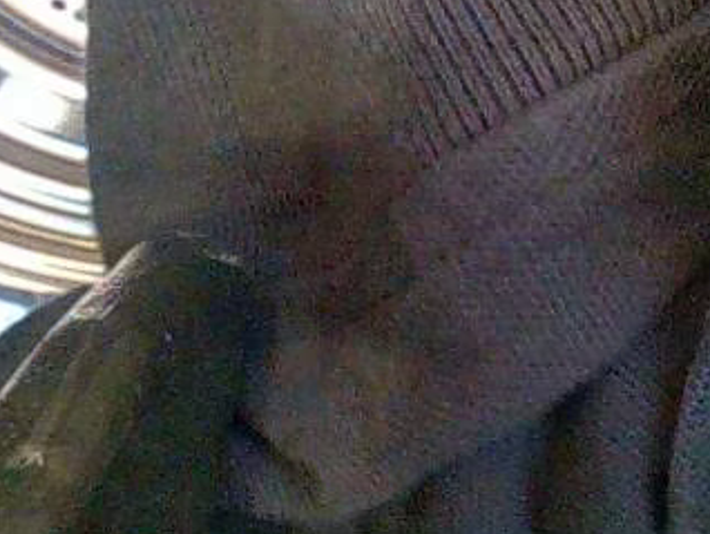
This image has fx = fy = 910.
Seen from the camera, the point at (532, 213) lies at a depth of 7 cm.
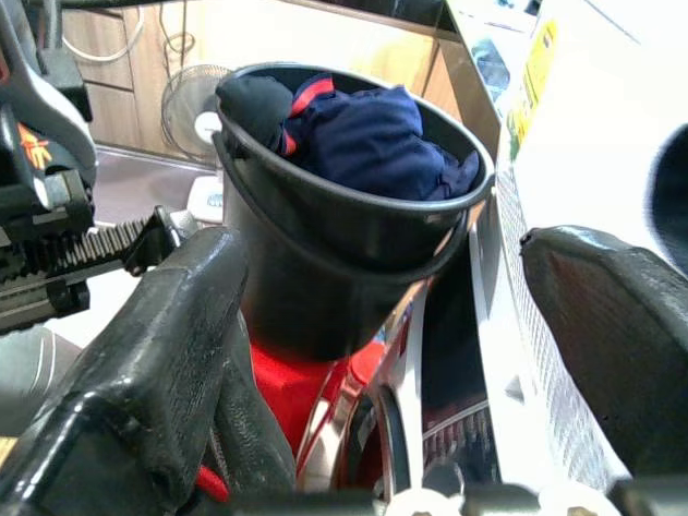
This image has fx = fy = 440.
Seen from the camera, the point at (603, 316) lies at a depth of 7 cm.
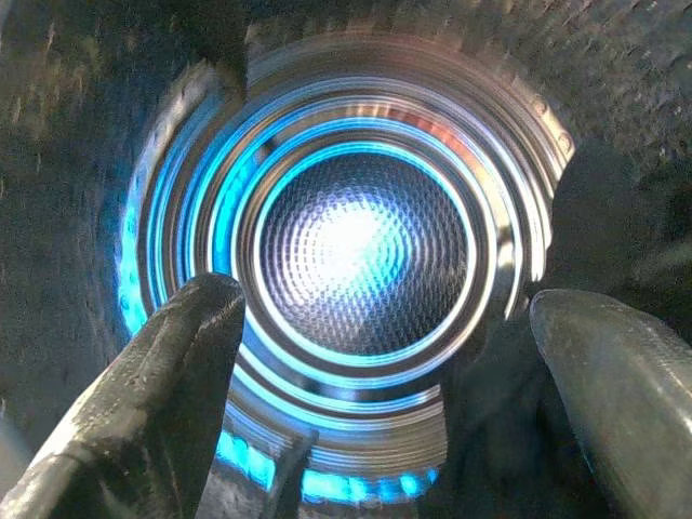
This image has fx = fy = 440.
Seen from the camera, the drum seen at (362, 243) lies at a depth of 62 cm.
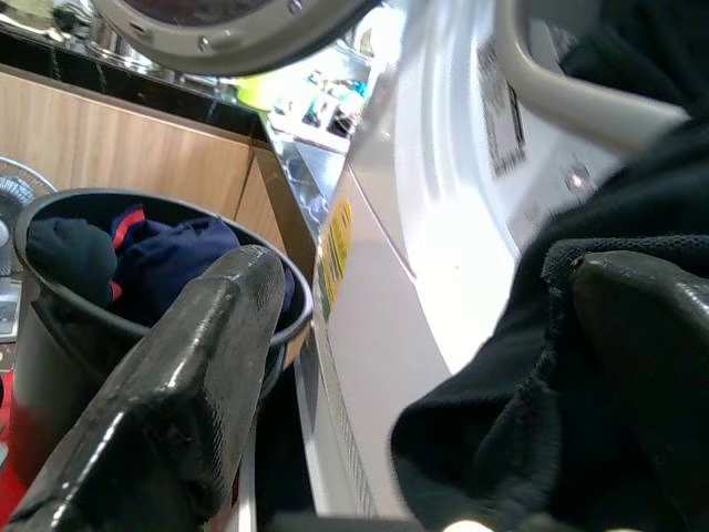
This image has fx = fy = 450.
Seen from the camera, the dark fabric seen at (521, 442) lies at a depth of 9 cm.
